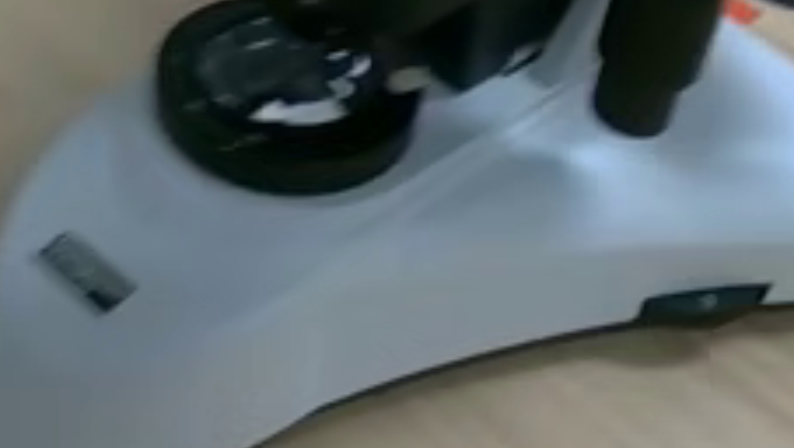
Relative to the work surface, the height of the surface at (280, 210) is 7.3 cm.
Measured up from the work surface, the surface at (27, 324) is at 5.0 cm.
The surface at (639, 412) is 0.0 cm above the work surface.
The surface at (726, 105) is 5.7 cm above the work surface.
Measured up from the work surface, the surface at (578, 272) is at 4.0 cm.
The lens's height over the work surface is 29.8 cm.
